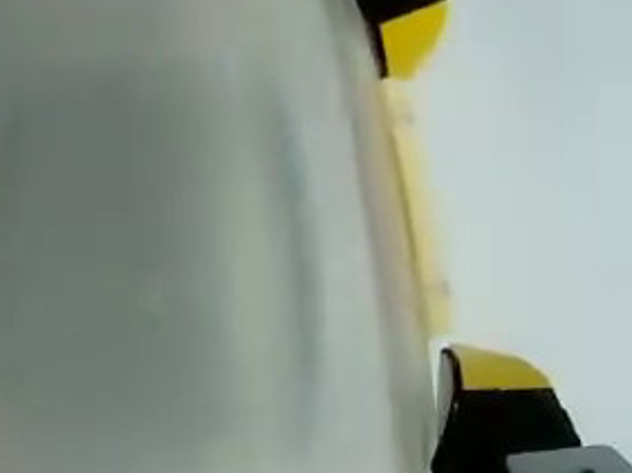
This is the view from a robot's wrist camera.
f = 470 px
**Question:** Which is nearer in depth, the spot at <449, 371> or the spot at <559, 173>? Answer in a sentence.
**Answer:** The spot at <449, 371> is closer to the camera.

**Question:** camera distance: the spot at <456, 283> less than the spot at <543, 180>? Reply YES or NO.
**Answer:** YES.

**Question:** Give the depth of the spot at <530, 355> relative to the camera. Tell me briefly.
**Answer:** Maybe 8.5 inches.

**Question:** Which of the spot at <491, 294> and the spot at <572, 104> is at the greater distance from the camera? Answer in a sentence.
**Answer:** The spot at <572, 104> is deeper.

